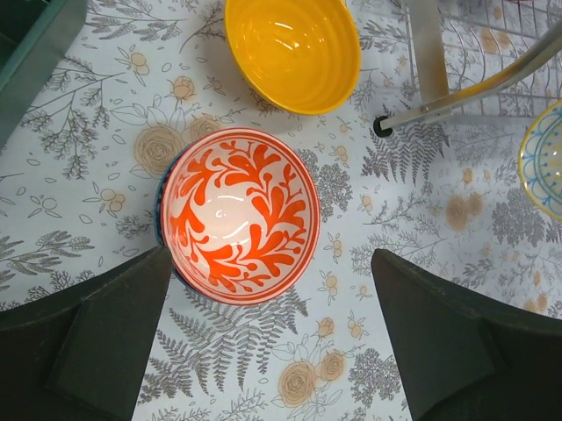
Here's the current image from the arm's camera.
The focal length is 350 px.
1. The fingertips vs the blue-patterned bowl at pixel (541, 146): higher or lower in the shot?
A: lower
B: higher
A
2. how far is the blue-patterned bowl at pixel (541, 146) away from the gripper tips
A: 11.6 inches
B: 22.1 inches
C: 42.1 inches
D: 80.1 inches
A
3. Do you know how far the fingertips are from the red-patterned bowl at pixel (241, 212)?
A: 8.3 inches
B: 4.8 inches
B
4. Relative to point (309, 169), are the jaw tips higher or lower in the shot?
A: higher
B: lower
B
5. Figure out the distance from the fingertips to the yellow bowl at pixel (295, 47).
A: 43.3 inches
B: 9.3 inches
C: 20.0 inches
B
